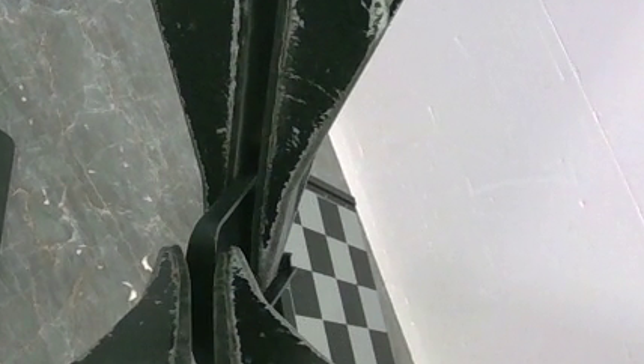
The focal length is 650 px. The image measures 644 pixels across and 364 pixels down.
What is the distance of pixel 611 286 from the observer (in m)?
0.629

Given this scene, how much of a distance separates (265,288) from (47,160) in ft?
0.710

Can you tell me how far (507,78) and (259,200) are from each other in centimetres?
55.3

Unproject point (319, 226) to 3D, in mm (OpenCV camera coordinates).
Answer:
(-4, 34, 512)

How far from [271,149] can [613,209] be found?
1.795 ft

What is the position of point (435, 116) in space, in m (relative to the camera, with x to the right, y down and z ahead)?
(0.112, -0.067, 0.695)

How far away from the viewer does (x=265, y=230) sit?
16.2cm

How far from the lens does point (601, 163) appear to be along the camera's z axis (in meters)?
0.634

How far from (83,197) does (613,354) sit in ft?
1.643

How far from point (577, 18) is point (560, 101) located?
0.077 meters

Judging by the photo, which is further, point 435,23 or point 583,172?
point 435,23

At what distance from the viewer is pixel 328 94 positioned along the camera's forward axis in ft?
0.484

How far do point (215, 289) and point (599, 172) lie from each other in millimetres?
584

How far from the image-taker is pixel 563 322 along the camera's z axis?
64.5 centimetres

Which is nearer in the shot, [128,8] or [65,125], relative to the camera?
[65,125]

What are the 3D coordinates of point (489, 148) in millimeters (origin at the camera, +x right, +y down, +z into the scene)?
(160, -33, 673)

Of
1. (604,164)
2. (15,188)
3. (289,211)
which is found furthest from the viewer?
(604,164)

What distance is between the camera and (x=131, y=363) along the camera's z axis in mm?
79

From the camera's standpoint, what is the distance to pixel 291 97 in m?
0.149

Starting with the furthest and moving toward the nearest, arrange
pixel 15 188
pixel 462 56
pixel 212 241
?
1. pixel 462 56
2. pixel 15 188
3. pixel 212 241

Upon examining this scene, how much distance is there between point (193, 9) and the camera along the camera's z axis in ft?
0.480

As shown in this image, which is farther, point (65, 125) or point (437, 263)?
point (437, 263)

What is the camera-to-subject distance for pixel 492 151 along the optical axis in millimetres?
672
